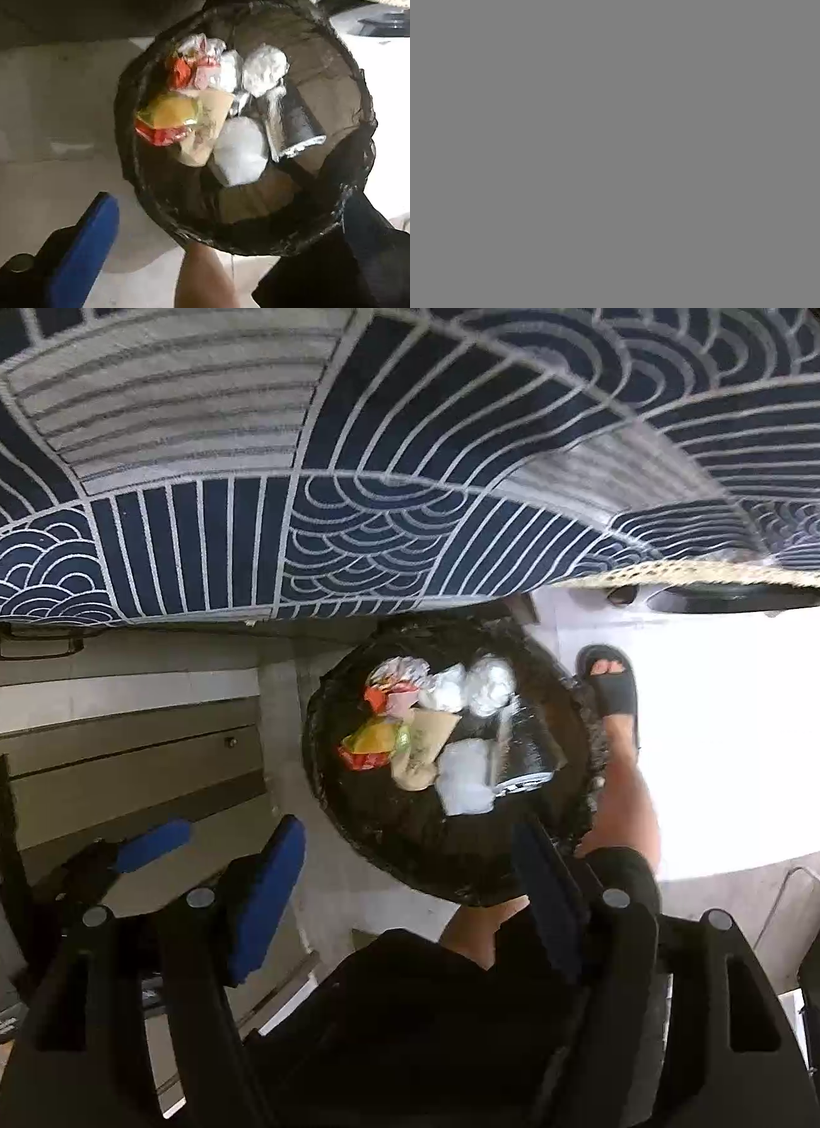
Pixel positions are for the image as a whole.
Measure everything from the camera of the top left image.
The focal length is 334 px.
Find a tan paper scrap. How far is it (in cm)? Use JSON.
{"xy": [208, 128], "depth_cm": 34.2}
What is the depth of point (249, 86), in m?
0.36
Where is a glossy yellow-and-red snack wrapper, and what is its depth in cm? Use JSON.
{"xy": [170, 120], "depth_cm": 31.2}
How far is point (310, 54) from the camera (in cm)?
34.4
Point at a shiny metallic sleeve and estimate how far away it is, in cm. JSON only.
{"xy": [289, 122], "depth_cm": 36.9}
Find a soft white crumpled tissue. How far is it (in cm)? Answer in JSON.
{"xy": [240, 152], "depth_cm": 36.4}
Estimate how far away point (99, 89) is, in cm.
74.0
